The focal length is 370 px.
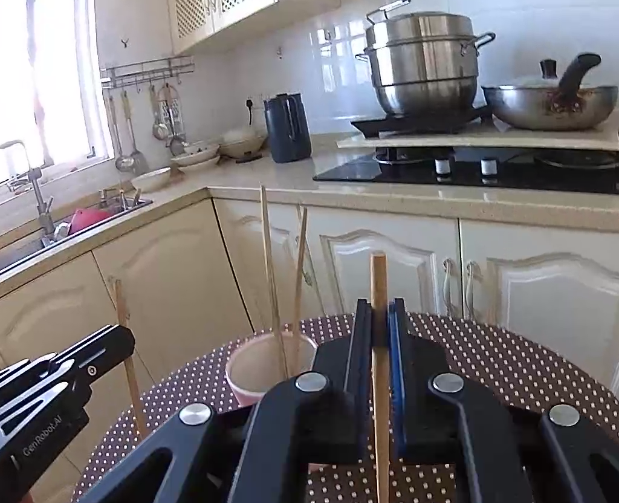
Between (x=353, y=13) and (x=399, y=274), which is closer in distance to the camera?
(x=399, y=274)

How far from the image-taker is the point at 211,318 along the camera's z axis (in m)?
1.25

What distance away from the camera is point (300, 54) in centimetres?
142.1

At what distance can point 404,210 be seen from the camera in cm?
69.4

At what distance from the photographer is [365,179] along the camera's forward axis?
2.714 feet

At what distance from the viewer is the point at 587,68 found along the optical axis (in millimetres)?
363

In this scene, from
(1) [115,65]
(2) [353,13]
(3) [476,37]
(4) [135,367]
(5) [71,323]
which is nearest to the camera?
(3) [476,37]

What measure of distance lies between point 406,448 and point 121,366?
1159mm

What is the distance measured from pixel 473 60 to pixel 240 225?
804 millimetres

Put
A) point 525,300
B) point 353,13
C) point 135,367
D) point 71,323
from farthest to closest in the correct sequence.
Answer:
point 353,13 → point 135,367 → point 71,323 → point 525,300

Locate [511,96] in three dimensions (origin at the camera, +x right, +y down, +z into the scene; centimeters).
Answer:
(39.2, -30.6, 61.1)

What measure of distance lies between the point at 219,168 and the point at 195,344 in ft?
2.27

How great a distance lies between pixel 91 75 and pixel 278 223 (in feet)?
3.81

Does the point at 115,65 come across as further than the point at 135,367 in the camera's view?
Yes

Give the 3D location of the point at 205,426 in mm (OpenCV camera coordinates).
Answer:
(-23, 37, 72)

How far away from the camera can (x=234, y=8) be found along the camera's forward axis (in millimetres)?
1133

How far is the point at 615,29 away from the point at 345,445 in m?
1.15

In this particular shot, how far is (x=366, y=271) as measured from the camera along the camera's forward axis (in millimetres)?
850

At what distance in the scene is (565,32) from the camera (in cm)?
72.2

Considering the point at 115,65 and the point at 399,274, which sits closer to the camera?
the point at 399,274

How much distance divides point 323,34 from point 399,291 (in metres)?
1.08

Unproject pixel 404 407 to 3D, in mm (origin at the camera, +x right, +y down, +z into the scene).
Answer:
(19, 34, 75)

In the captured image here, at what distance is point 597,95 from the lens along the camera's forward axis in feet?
1.63
